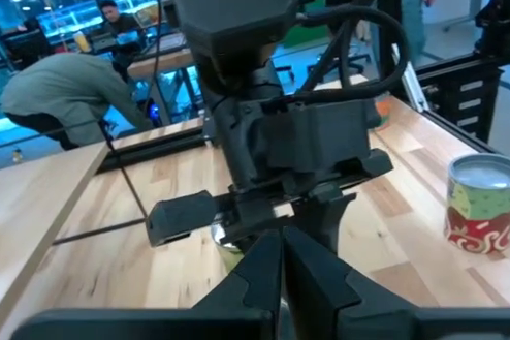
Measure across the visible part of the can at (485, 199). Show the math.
Real span ≈ 10.3 cm
Opposite edges: (482, 252), (488, 154)
Span in pixels = √((488 - 482)² + (252 - 154)²) = 98 px
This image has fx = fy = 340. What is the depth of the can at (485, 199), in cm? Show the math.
Depth = focal length × real span / span in pixels = 340 × 10.3 / 98 = 35.7 cm
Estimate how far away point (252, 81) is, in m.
0.23
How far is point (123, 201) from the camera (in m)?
0.63
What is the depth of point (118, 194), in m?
0.66
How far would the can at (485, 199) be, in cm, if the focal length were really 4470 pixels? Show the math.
Depth = focal length × real span / span in pixels = 4470 × 10.3 / 98 = 469.8 cm
